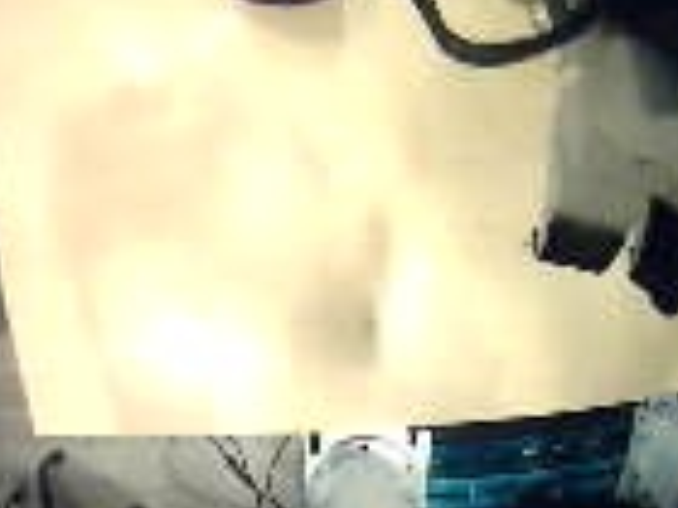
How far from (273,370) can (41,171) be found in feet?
1.051

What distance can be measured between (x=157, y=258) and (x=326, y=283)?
156mm

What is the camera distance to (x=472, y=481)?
39.9cm

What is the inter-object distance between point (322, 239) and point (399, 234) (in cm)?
6.7

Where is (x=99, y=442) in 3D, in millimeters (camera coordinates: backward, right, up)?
(-947, -794, -642)

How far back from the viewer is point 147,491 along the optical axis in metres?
0.964

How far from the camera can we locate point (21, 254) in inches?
11.67

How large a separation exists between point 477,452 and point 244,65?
460 millimetres

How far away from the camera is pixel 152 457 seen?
0.975m

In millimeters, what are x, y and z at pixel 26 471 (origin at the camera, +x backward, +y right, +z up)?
(-873, -1180, -832)

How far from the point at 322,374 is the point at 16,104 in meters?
0.443

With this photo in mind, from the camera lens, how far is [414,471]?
366 millimetres

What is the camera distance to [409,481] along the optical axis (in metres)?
0.365

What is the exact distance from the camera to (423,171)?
1.152ft

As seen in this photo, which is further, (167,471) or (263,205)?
(167,471)

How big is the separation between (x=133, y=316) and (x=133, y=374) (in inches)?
2.40

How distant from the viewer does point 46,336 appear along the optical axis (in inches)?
11.53

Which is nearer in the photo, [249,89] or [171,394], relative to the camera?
[171,394]

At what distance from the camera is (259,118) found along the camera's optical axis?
337 mm

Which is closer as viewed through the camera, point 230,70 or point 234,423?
point 234,423

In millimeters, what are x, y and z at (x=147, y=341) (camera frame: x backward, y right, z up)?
(-309, -177, -78)
